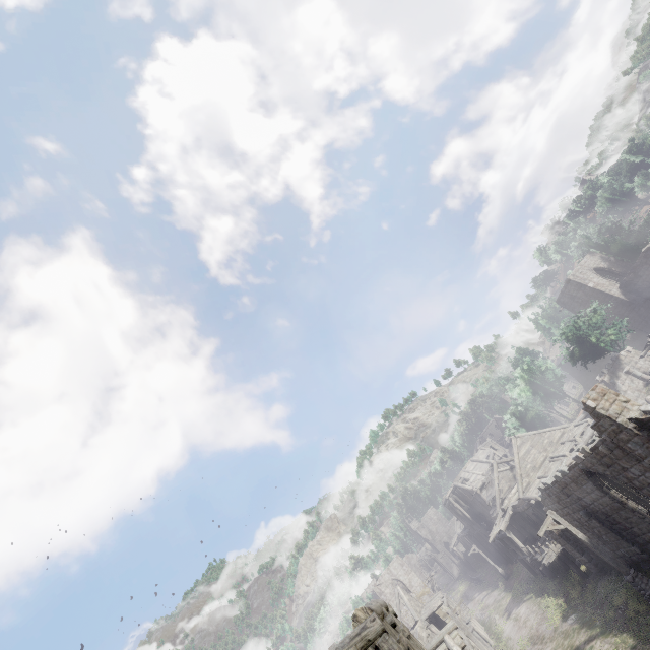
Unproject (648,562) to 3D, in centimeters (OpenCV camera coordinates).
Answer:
(1650, 1210, 1658)

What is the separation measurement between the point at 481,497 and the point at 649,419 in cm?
3758

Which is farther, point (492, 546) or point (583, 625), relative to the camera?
point (492, 546)

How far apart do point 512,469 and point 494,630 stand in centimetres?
1647

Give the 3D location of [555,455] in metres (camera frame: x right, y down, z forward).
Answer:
(20.00, 11.34, 28.25)

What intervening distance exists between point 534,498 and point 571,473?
11.4 metres

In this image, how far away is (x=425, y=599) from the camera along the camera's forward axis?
4622 cm

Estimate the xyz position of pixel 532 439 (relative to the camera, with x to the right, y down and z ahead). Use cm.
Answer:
(1939, 1067, 3034)

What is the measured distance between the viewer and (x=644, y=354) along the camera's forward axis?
2673 centimetres

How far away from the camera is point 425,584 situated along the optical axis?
47.2 m

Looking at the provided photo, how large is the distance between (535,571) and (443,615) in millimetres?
22959

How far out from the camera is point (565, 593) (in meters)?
23.8

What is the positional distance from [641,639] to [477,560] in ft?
190

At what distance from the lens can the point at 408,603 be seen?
3247 centimetres

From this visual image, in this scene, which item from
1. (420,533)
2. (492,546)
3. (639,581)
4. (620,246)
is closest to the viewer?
(639,581)

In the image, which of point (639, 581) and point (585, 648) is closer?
point (639, 581)

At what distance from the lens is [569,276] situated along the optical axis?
3716 centimetres

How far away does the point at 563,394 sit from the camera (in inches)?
1575

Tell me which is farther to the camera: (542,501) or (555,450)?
(555,450)

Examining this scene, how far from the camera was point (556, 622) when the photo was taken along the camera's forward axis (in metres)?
21.2

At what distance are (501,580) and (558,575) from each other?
19.8 meters

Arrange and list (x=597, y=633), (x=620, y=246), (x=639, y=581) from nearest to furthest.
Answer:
(x=639, y=581) → (x=597, y=633) → (x=620, y=246)

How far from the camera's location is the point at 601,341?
31.0 metres
